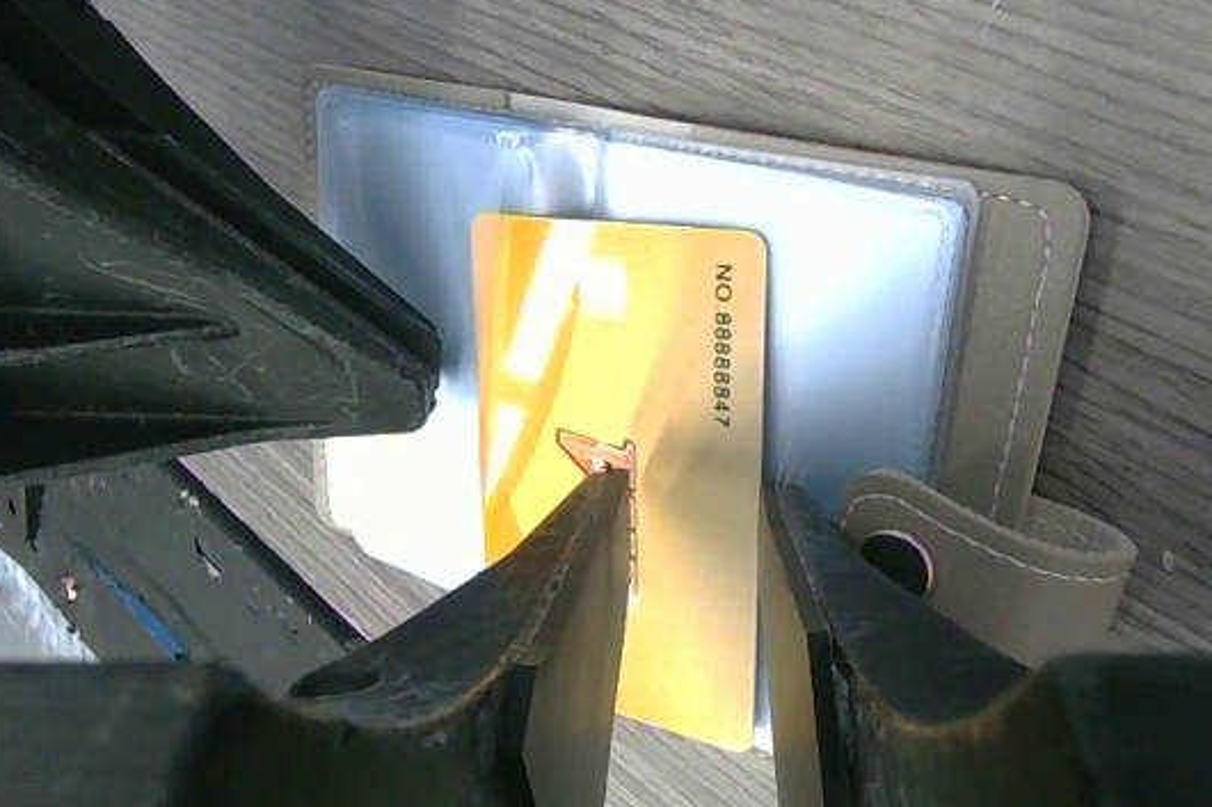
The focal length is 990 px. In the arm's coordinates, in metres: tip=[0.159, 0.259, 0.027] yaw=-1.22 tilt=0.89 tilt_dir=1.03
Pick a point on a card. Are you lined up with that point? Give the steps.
Card: at (623, 305)
Going straight down, the gripper lands at: (710, 491)
Offset right in the picture ≈ -0.015 m
Offset up in the picture ≈ 0.028 m
Picture right, in the arm's axes = (cos(yaw), sin(yaw)) = (cos(-1.22), sin(-1.22)) = (0.344, -0.939)
Picture up, in the arm's axes = (-sin(yaw), cos(yaw)) = (0.939, 0.344)
Move = offset right * picture right + offset up * picture up = -0.015 * (0.344, -0.939) + 0.028 * (0.939, 0.344) = (0.021, 0.024) m
Goal = tip + move = (0.159, 0.259) + (0.021, 0.024) = (0.180, 0.283) m
Distance to move = sqrt(0.021^2 + 0.024^2) = 0.032 m
Lined up (within 0.02 m)? 0.032 >= 0.02, so no
